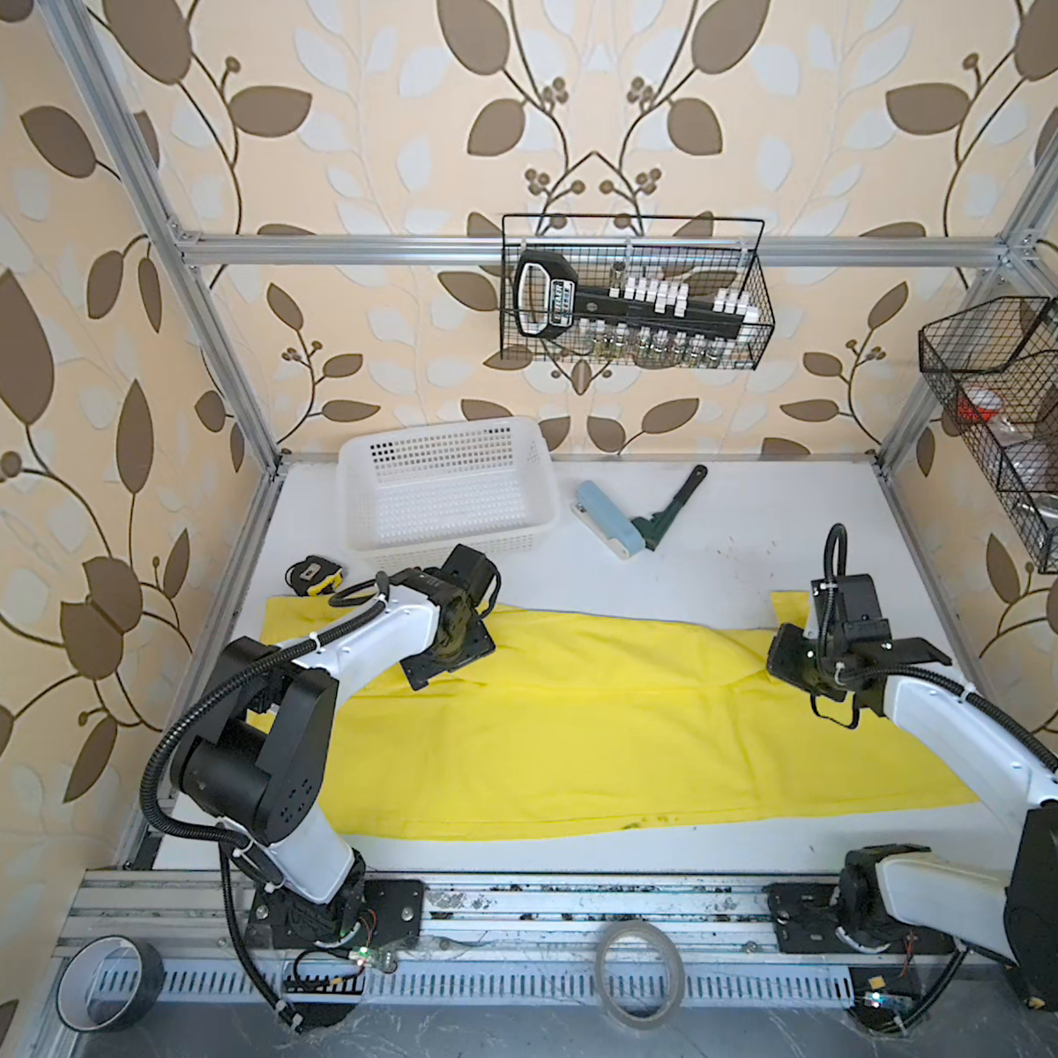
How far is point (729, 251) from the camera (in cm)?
91.8
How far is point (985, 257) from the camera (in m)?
0.933
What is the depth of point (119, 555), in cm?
84.5
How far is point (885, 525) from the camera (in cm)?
114.5
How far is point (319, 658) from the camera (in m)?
0.510
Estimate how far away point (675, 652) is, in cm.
94.6
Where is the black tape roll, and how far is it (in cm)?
(150, 982), 72.2 cm
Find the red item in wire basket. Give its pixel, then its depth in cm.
(985, 405), 82.4 cm
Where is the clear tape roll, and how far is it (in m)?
(615, 1010), 0.664 m
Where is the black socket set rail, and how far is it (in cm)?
(549, 298), 86.6 cm
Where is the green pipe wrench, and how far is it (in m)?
(654, 527), 1.109 m
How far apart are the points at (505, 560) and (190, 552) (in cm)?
48.9
